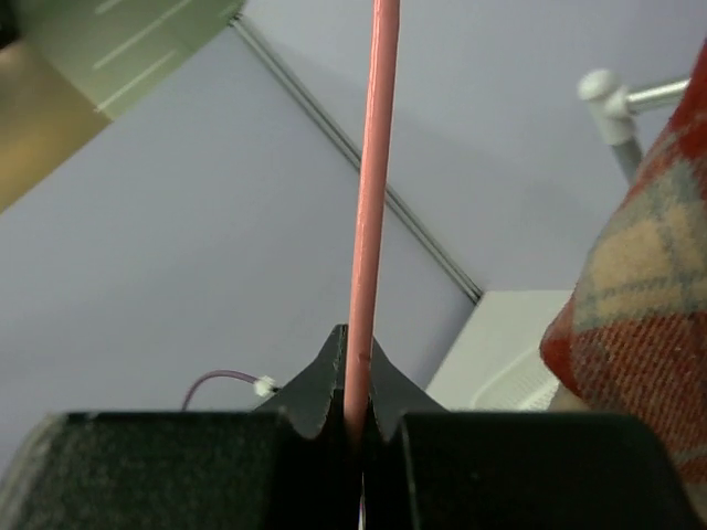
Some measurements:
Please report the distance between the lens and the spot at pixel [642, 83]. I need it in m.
0.586 m
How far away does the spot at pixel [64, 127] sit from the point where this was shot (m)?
2.023 m
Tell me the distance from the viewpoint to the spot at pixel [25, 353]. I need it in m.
0.737 m
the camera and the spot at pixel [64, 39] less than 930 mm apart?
no
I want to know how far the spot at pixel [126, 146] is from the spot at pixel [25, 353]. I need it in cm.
41.5 cm
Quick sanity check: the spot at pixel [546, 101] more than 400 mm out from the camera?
yes
